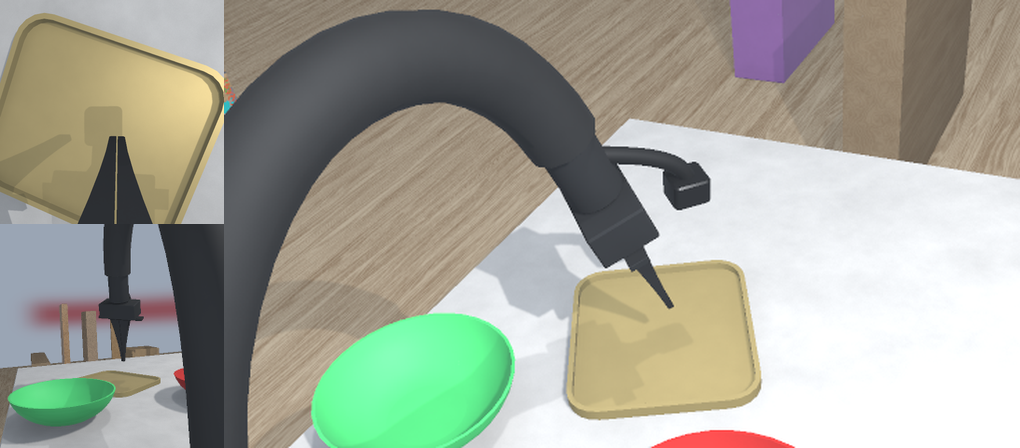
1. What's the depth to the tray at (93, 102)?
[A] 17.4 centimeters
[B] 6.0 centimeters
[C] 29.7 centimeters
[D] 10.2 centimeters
A
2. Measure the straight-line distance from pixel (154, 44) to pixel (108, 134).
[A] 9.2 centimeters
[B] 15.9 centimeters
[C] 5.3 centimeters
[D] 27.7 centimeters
A
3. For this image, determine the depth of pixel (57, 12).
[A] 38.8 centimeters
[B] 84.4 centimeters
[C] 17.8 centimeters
C
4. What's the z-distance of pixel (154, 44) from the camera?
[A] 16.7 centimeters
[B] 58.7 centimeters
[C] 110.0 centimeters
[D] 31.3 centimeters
A
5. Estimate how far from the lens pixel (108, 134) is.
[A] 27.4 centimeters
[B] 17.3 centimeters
B
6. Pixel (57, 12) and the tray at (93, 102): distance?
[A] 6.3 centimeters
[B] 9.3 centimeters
B
